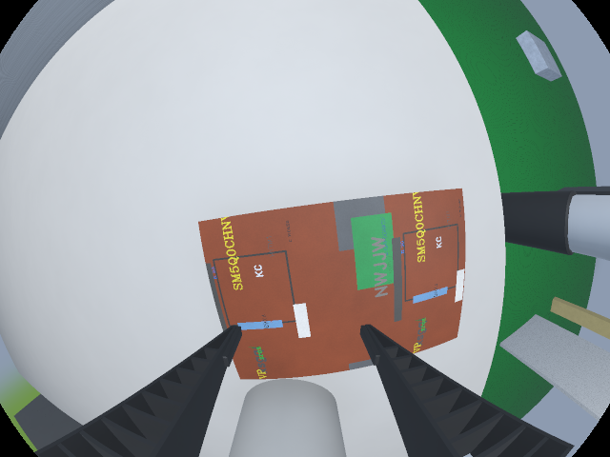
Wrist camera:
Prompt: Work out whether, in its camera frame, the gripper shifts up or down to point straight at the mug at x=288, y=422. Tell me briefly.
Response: Down, toward the mug at x=288, y=422.

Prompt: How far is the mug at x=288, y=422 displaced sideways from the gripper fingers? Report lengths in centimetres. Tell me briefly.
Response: 0.9 centimeters to the left or so.

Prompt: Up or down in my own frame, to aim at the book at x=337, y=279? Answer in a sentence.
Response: I'd say up.

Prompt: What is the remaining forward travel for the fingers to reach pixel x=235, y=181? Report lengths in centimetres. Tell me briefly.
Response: Approx. 4.3 centimeters.

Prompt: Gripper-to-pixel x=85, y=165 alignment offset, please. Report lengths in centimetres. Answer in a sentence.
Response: That's 21.7 centimeters to the left and 11.5 centimeters up.

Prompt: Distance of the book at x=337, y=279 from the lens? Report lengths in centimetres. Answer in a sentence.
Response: It's roughly 12.6 centimeters from the lens.

